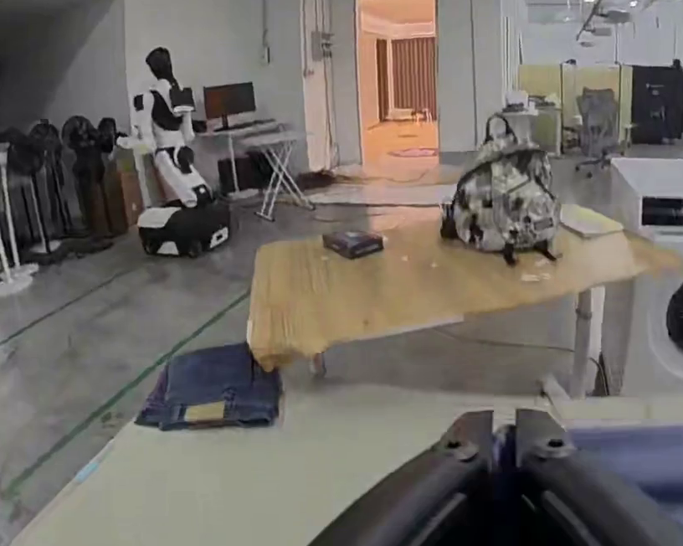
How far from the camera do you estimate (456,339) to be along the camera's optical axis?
2257 mm

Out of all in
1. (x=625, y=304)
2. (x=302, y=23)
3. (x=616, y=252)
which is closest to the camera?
(x=616, y=252)

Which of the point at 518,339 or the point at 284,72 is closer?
the point at 518,339

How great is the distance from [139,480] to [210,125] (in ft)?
16.802

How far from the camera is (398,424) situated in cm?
84.2

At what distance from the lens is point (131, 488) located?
733 millimetres

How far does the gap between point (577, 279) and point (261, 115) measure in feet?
18.728

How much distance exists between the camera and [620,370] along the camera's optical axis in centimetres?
130.5

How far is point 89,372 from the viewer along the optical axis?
2.298 metres

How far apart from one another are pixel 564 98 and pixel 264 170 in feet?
14.978

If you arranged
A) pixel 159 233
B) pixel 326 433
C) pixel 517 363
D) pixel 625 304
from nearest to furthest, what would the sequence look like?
pixel 326 433 → pixel 625 304 → pixel 517 363 → pixel 159 233

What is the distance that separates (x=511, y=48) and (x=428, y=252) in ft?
20.319

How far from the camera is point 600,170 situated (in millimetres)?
4837

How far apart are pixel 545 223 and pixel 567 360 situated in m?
1.107

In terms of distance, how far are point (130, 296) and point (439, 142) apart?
176.12 inches

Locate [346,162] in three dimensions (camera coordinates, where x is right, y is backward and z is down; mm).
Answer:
(46, -6559, -1513)

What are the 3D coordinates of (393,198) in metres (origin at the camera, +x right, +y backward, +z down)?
(0.507, -4.664, -0.737)

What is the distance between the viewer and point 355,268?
1.150 m

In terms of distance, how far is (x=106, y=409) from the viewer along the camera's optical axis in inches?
79.23

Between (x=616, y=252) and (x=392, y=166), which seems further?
(x=392, y=166)

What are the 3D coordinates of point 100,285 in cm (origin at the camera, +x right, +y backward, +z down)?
(-179.4, -334.3, 14.1)

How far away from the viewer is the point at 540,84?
6.512 meters

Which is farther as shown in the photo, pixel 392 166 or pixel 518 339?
pixel 392 166
